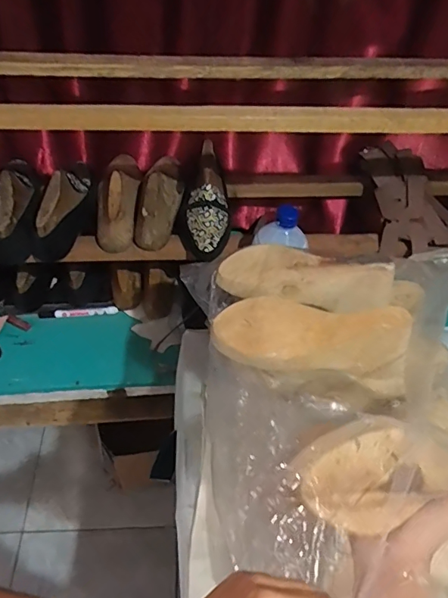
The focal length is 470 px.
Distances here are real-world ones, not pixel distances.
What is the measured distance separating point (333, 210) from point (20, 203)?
608mm

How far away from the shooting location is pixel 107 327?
0.896m

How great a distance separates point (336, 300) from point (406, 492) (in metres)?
0.253

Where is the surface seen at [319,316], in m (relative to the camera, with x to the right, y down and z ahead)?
(0.100, 0.019, 0.486)

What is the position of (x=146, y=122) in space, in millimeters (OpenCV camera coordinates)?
(-92, -209, 552)

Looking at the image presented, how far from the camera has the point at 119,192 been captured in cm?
75.9

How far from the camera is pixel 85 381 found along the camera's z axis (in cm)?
82.9

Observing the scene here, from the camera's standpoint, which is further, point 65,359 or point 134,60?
point 65,359

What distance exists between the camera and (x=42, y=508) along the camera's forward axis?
1260 mm

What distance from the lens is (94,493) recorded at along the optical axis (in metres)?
1.254

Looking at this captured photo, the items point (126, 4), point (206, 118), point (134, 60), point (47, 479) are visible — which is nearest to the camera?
point (206, 118)

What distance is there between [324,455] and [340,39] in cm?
73.7

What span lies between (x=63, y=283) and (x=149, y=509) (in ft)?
2.178

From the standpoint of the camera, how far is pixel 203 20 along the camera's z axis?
0.776m

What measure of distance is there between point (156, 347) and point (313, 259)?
431 millimetres

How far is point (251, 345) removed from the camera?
1.552ft

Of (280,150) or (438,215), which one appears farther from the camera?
(280,150)

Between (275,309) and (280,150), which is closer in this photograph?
(275,309)

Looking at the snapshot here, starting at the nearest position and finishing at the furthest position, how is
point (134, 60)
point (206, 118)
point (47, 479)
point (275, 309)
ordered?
point (275, 309)
point (206, 118)
point (134, 60)
point (47, 479)

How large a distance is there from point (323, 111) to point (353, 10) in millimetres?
286

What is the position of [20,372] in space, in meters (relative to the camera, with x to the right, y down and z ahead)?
(-0.363, 0.130, 0.834)

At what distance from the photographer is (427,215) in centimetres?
82.5

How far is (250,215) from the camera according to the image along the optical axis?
1044 millimetres
